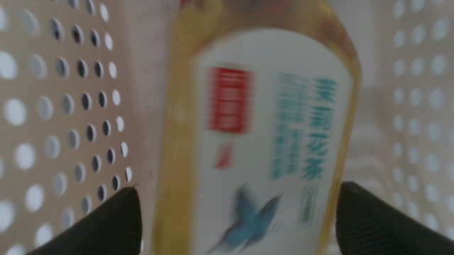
Question: Q: lateral offset of the yellow bottle at (259, 134) from the end effector's fingertips. Tell me briefly.
Answer: Should be 8 mm to the right.

Question: To have my jaws aim straight at the yellow bottle at (259, 134), which way in my camera view: up or down? Tell me briefly.
Answer: Direction: up.

Question: How much does the wrist need to advance for the fingertips to be even with the yellow bottle at (259, 134)? Tell me briefly.
Answer: Approx. 9 mm.

